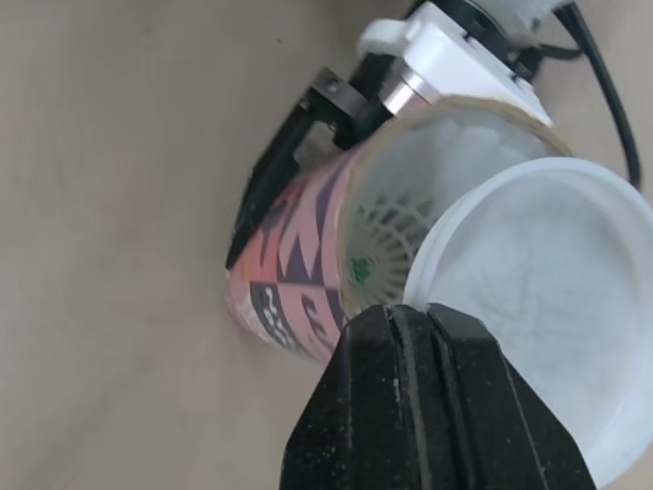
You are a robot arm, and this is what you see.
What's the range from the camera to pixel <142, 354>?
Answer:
Approximately 23.6 cm.
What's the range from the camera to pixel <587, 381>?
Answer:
Approximately 12.1 cm.
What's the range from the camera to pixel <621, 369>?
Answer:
Approximately 12.1 cm.
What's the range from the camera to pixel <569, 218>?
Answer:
Approximately 11.9 cm.
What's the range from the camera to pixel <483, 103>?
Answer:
Approximately 13.9 cm.
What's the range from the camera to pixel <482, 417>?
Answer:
Approximately 6.2 cm.
